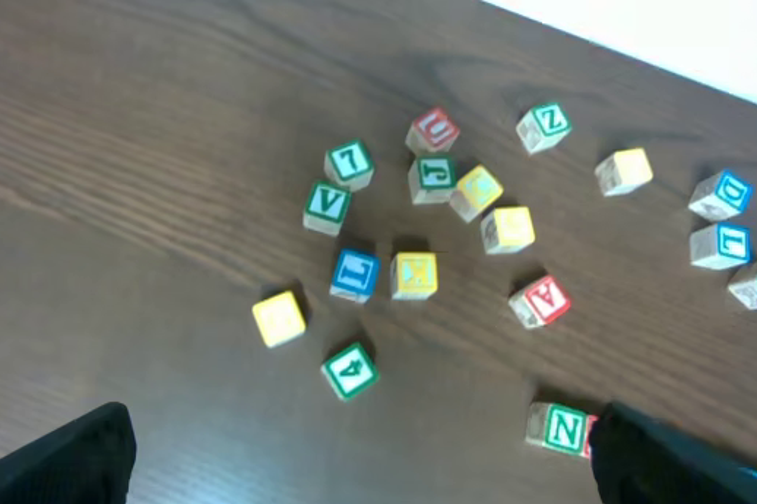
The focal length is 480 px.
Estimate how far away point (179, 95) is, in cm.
40.8
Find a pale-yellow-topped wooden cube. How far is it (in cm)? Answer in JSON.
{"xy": [509, 234], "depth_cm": 37.9}
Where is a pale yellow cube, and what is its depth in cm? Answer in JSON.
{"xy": [415, 282], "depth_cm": 35.9}
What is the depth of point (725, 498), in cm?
6.2
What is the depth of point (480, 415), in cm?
36.9
